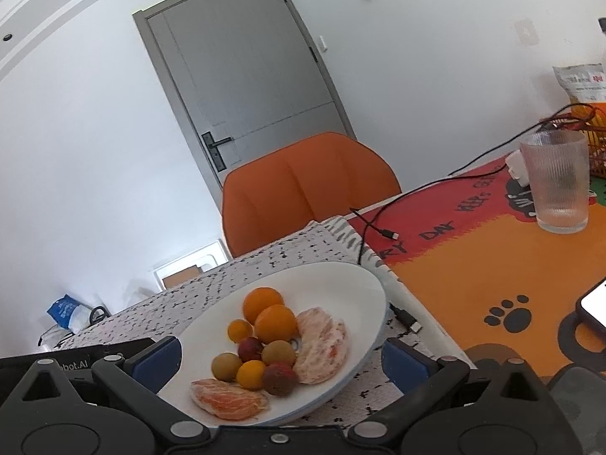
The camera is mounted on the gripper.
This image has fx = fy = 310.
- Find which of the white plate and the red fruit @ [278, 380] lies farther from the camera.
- the white plate
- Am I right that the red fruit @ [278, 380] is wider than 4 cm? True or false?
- false
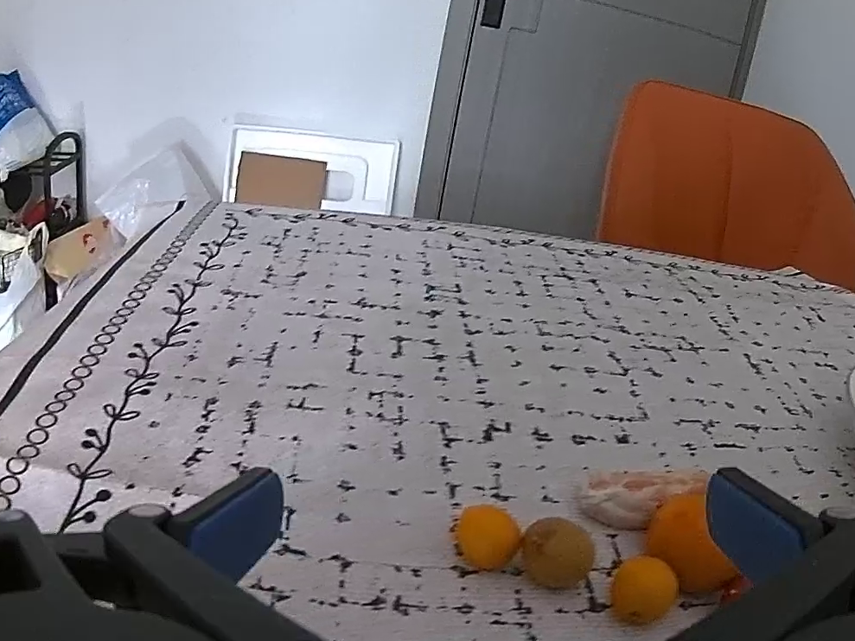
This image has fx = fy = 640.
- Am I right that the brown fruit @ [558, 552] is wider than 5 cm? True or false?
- false
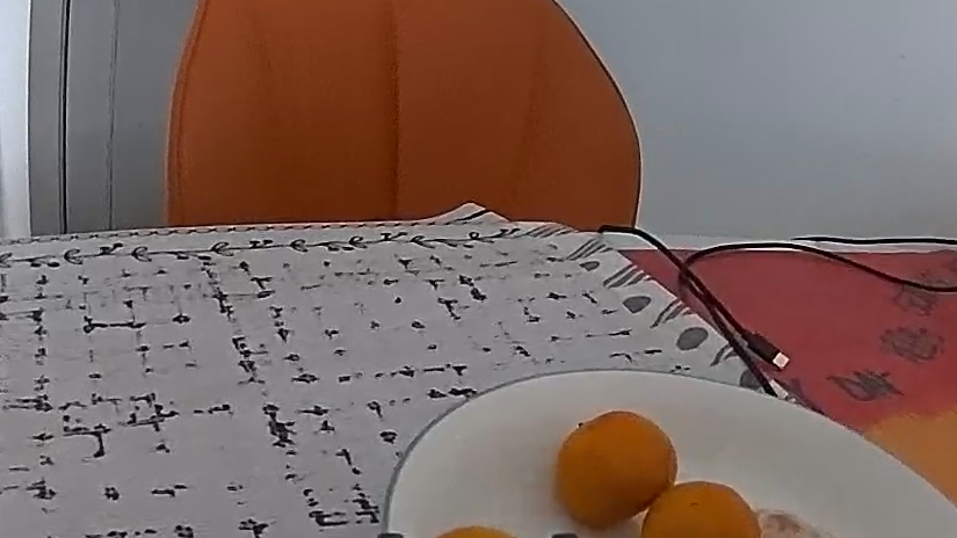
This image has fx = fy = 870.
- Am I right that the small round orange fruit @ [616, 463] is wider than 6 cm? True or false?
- false
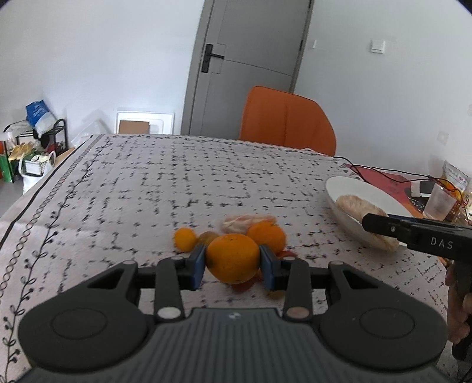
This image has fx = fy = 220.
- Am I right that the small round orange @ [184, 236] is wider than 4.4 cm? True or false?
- false
